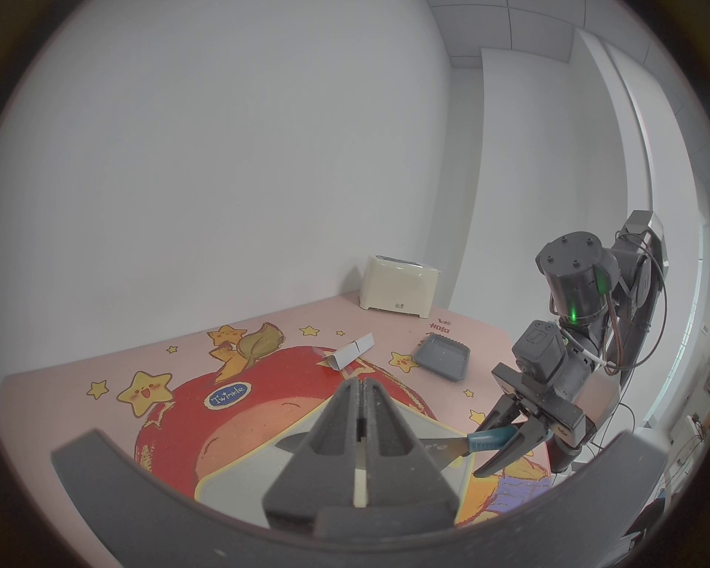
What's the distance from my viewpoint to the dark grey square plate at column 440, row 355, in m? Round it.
0.38
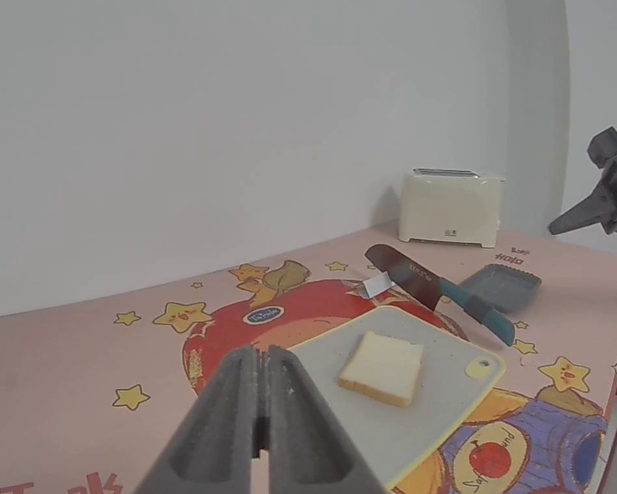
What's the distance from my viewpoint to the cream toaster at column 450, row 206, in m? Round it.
0.75
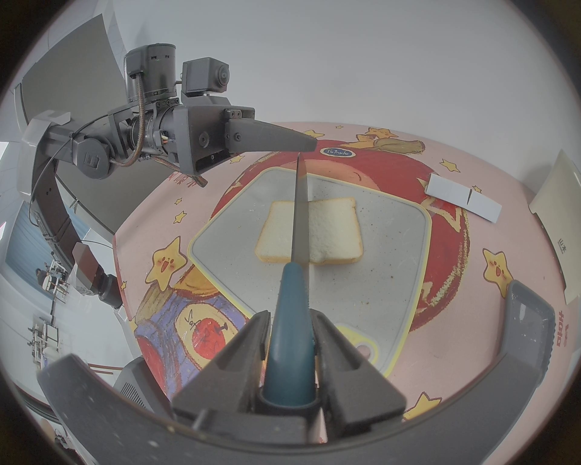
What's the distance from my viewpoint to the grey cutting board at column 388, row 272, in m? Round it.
0.12
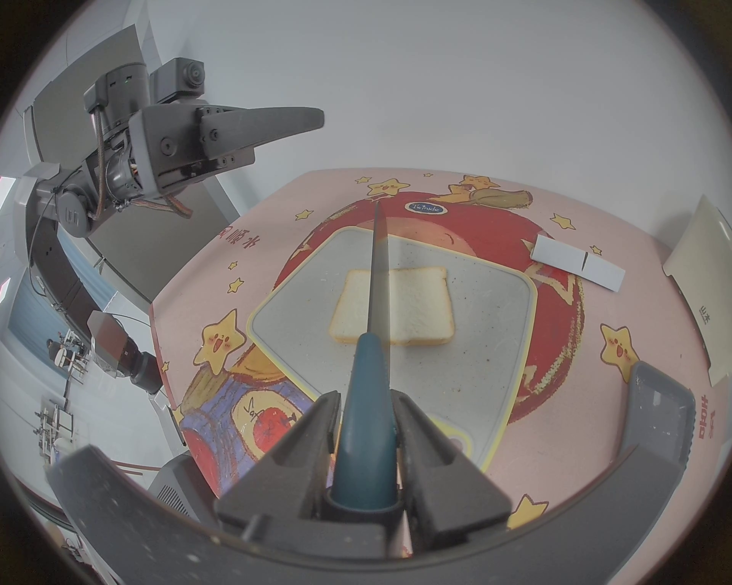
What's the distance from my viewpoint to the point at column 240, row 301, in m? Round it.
0.24
